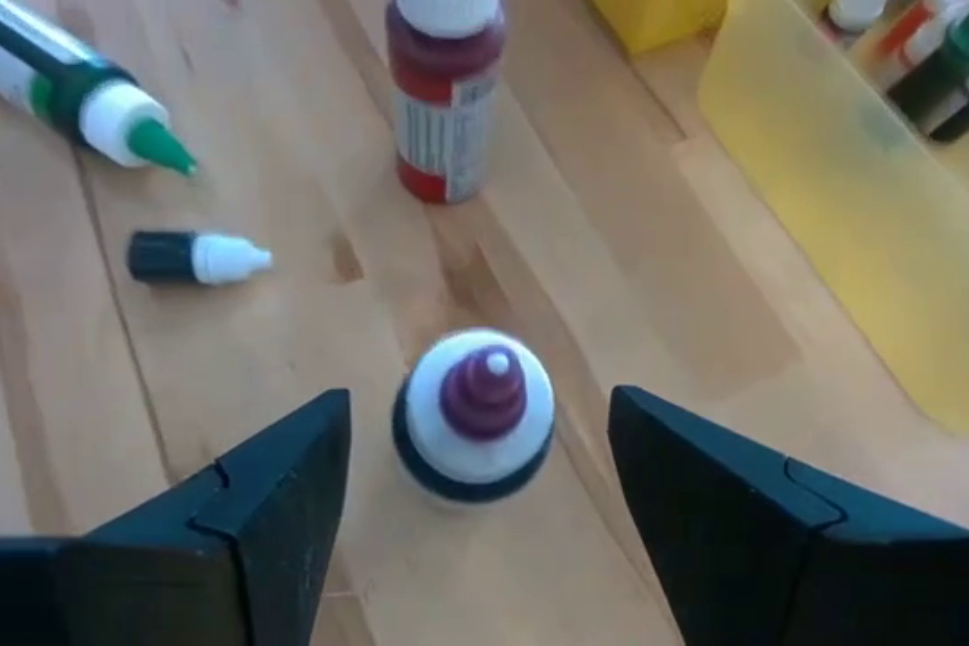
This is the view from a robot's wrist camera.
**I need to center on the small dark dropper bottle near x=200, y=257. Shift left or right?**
Left

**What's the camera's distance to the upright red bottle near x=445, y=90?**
~166 millimetres

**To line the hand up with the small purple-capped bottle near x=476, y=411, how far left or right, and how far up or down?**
Left: 4 millimetres, up: 6 millimetres

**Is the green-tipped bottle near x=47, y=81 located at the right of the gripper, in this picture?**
Nope

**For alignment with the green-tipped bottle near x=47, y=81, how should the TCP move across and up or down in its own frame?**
Left: 148 millimetres, up: 63 millimetres

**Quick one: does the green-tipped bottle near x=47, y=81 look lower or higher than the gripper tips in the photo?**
Higher

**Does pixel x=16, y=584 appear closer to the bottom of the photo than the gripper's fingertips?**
Yep

